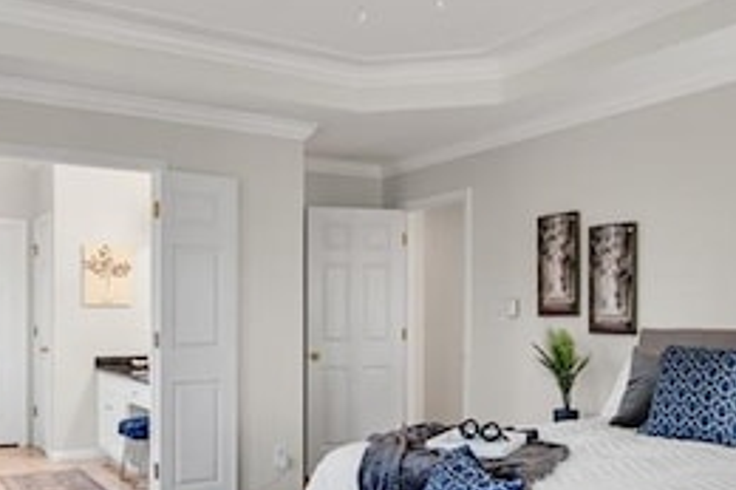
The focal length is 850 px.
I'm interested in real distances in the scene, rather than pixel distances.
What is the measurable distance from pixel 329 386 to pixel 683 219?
2.83 meters

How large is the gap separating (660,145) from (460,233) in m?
3.30

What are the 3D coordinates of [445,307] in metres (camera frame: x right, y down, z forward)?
(0.73, 0.61, 8.05)

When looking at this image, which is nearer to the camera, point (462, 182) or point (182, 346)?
point (182, 346)

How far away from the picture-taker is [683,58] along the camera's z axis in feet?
14.0

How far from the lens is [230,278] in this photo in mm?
5245

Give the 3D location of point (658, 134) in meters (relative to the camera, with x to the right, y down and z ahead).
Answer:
(1.60, -0.59, 4.78)

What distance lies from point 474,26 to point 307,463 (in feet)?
10.9

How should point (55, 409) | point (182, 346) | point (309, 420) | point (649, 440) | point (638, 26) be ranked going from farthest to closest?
1. point (55, 409)
2. point (309, 420)
3. point (182, 346)
4. point (638, 26)
5. point (649, 440)

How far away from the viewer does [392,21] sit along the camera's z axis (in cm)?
440

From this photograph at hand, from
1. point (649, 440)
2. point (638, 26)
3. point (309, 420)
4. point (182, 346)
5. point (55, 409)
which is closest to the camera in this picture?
point (649, 440)

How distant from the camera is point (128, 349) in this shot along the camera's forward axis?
775 centimetres

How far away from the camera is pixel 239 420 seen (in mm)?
5321

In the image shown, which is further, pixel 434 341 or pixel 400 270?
pixel 434 341

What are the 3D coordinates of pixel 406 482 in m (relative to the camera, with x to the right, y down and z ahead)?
(0.13, 0.80, 2.79)

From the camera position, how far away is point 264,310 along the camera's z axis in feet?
17.9

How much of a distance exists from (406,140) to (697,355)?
2941mm

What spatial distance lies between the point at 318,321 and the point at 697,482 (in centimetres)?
391

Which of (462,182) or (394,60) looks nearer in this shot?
(394,60)

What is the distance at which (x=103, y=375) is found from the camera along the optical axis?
23.6ft

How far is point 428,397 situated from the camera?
811 centimetres

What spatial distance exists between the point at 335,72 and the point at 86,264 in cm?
358

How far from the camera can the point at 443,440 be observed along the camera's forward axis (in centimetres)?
334
